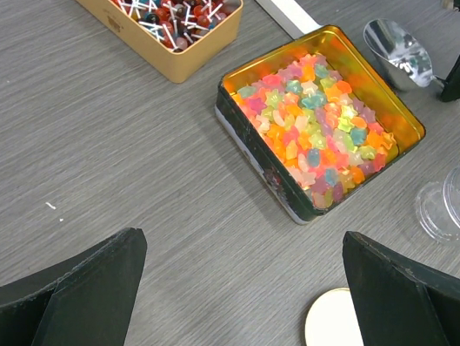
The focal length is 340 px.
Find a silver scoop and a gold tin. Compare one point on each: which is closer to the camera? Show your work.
Silver scoop: pixel (404, 59), depth ≈ 41.2 cm
Gold tin: pixel (176, 66), depth ≈ 36.0 cm
Depths: 36.0 < 41.2
Answer: gold tin
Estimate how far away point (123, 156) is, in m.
0.351
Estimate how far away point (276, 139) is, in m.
0.376
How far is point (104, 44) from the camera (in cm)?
38.8
